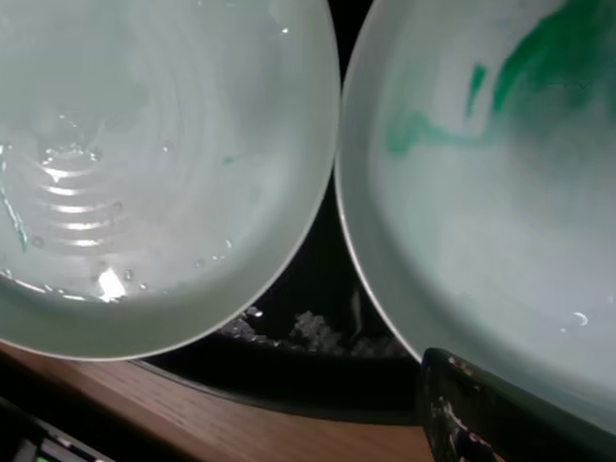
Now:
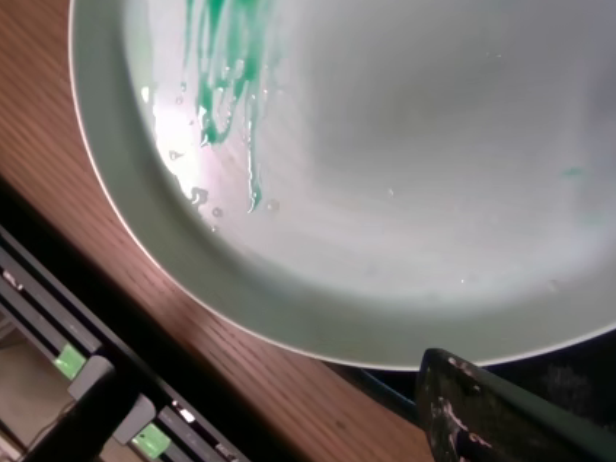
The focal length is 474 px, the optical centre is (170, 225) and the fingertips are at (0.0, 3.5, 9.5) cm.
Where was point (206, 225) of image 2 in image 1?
[0, 272]
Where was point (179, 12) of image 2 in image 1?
out of view
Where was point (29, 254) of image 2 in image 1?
out of view
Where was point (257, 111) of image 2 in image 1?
out of view
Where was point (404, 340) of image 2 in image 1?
[173, 322]
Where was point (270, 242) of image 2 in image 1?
[50, 273]
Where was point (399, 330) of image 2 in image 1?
[166, 316]
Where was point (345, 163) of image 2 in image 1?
[76, 193]
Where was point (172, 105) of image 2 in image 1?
out of view
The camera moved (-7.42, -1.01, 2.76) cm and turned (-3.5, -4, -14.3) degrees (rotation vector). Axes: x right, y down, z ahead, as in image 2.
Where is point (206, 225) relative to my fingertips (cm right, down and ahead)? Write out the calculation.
Same point in image 1: (0, 272)
Lens distortion: small
Without the rotation = (0, 272) rotated by (3.5, 4, 14.3) degrees = (34, 204)
Shift in x = 34 - 206 = -172 px
Pixels from centre = 34 - 170 = -136 px
Depth = (focal length × move right - pixels from centre × move ahead) / shift = (474 × (-7.42) - (-136) × 2.76) / (-172) = (-3517.08 - (-375.36)) / (-172) = -3141.72 / (-172) = 18.3 cm
Right of the camera = (x - centre x) × depth / focal length = (206 - 170) × 18.3 / 474 = 1.4 cm
Down from the camera = (y - centre y) × depth / focal length = (225 - 225) × 18.3 / 474 = 0.0 cm
Offset = (right, down, depth) - fingertips = (1.4, 0.0, 18.3) - (0.0, 3.5, 9.5) = (1.4, -3.5, 8.8) cm
Between the fingers? no
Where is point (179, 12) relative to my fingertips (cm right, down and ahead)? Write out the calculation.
Same point in image 1: out of view, so can't triangulate
Depth ≈ 15.4 cm
Right of the camera = (x - centre x) × depth / focal length = (179 - 170) × 15.4 / 474 = 0.3 cm
Down from the camera = (y - centre y) × depth / focal length = (12 - 225) × 15.4 / 474 = -6.9 cm
Offset = (right, down, depth) - fingertips = (0.3, -6.9, 15.4) - (0.0, 3.5, 9.5) = (0.3, -10.4, 5.9) cm
Between the fingers? no
